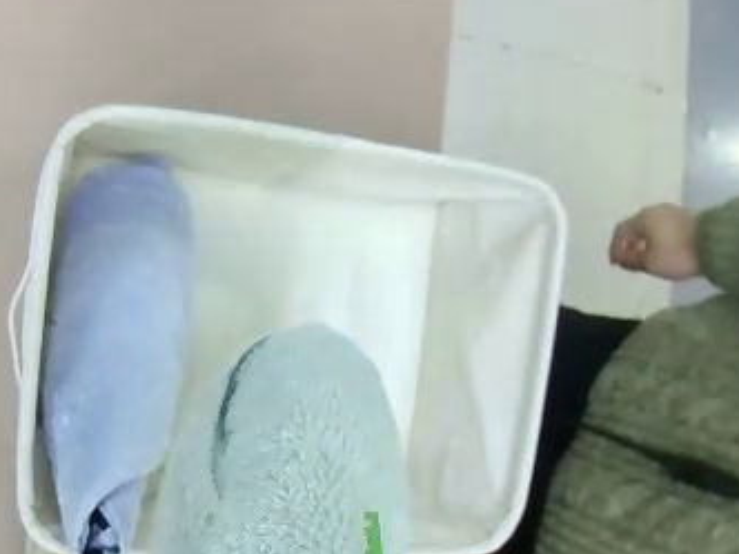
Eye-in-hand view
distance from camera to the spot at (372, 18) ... 547 millimetres
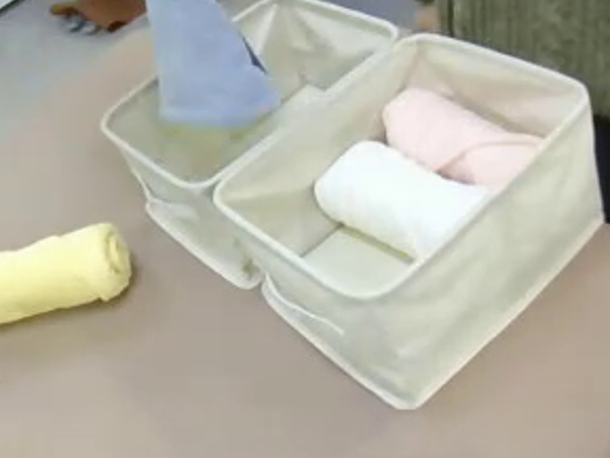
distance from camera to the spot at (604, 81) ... 717 millimetres
